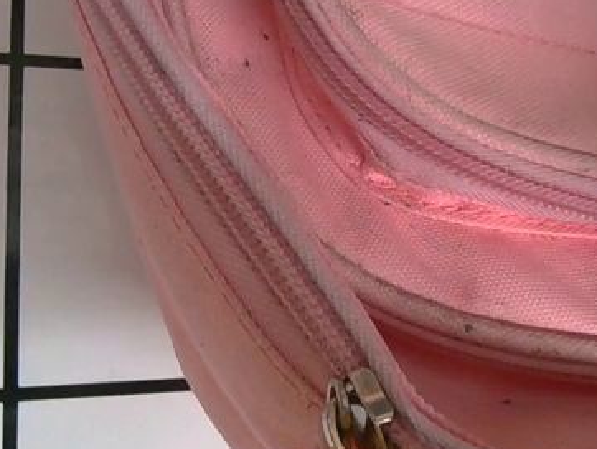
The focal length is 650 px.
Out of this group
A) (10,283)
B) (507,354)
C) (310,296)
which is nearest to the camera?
(310,296)

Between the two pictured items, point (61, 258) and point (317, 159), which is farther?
point (61, 258)

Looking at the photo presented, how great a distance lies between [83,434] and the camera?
18.7 cm

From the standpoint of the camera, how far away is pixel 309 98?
4.59 inches

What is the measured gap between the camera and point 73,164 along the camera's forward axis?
0.202 meters

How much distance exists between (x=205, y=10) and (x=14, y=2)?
12.3 cm

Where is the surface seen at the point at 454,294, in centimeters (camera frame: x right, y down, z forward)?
(2.7, 1.2, 11.0)

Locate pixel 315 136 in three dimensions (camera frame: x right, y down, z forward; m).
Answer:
(0.003, -0.015, 0.117)

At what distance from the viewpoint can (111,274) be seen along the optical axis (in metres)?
0.198

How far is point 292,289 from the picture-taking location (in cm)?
8.6

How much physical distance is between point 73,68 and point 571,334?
168 mm

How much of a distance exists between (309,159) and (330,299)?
0.038 m

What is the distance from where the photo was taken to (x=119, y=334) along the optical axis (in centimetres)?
19.5

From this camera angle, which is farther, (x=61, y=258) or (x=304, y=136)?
(x=61, y=258)

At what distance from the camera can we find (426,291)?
10.9 cm

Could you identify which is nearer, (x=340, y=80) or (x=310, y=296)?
(x=310, y=296)

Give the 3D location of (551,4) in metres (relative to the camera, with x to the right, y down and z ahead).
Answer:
(0.051, -0.044, 0.130)

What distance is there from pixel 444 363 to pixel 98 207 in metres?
0.130

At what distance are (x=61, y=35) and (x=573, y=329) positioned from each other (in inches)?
6.86

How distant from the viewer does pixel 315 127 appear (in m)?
0.117

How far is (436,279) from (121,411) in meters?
0.119

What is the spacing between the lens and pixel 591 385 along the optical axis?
11.0 centimetres

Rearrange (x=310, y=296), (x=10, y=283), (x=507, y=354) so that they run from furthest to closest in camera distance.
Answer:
(x=10, y=283) > (x=507, y=354) > (x=310, y=296)
